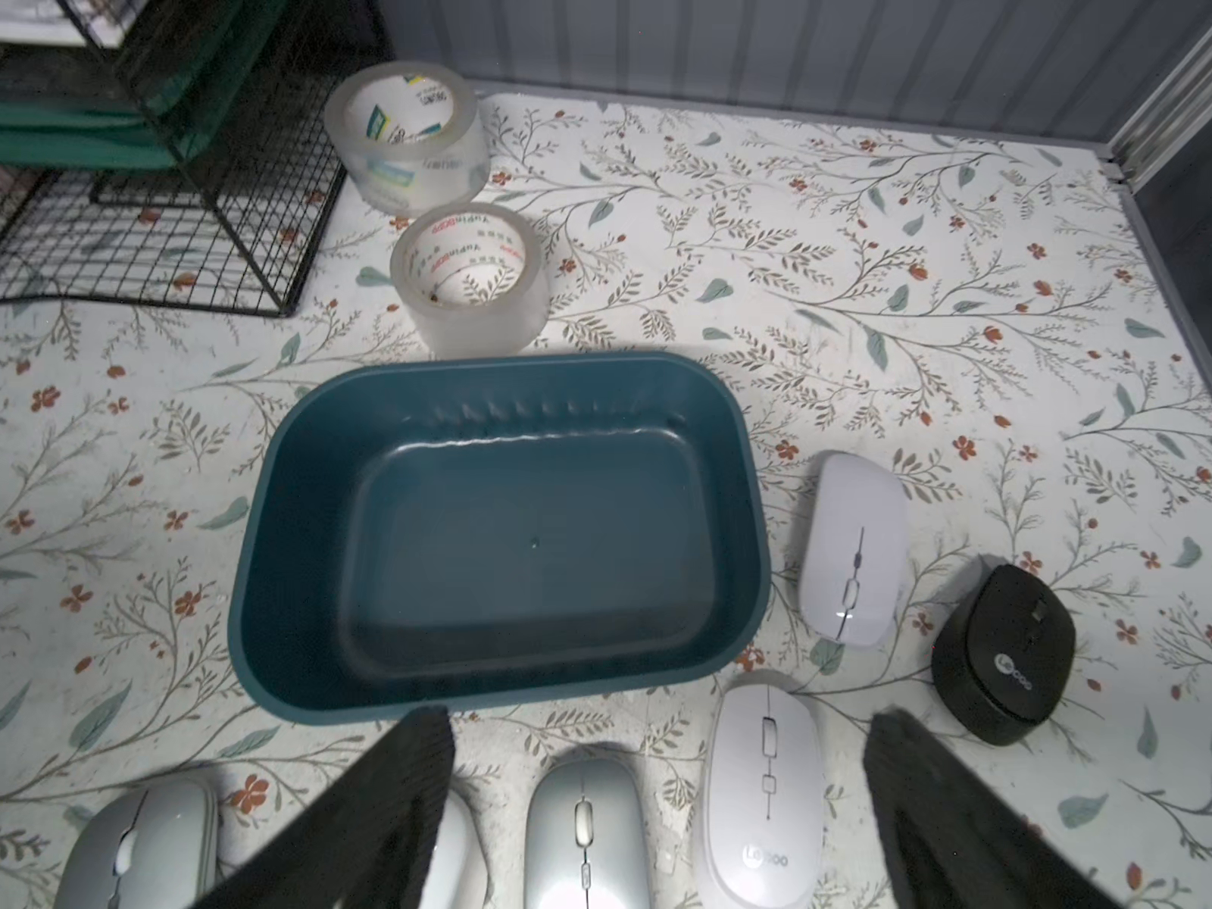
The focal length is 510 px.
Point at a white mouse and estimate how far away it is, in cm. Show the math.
Position in the image: (853, 551)
Edge pixels: (839, 642), (874, 462)
Span in pixels = √((874 − 839)² + (642 − 462)²) = 183 px
Physical span ≈ 11.0 cm
Distance from the camera = focal length × physical span / span in pixels = 510 × 11.0 / 183 = 30.7 cm
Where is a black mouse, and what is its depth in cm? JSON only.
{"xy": [1000, 654], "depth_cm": 28.0}
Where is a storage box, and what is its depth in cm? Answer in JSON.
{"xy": [503, 535], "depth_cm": 30.8}
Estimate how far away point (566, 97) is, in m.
0.479
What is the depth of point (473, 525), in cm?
30.9
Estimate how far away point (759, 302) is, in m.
0.399
